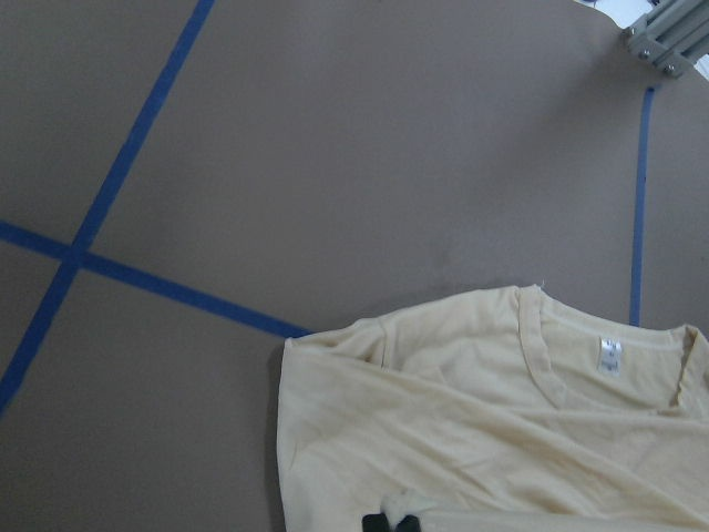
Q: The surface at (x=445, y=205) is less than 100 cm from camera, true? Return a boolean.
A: True
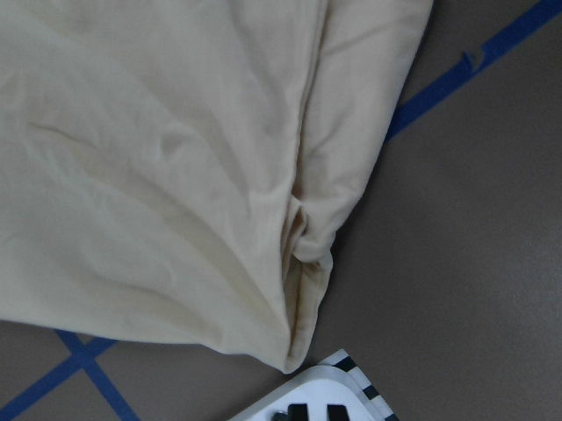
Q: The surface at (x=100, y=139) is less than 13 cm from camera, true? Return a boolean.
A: False
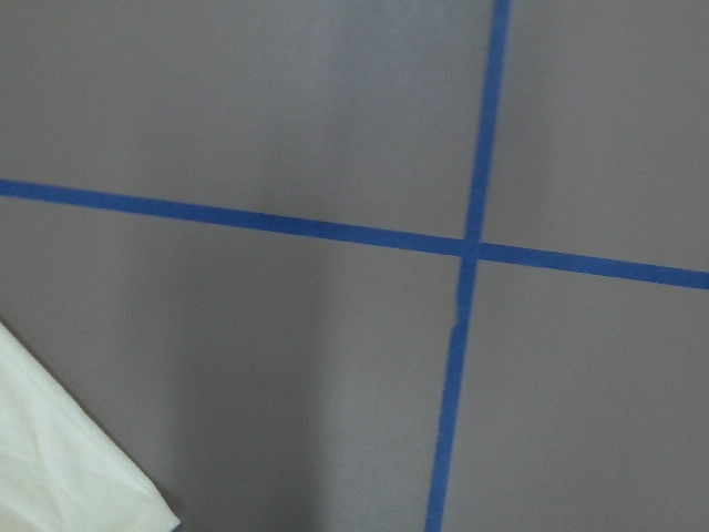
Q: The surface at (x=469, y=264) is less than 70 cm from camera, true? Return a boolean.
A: True
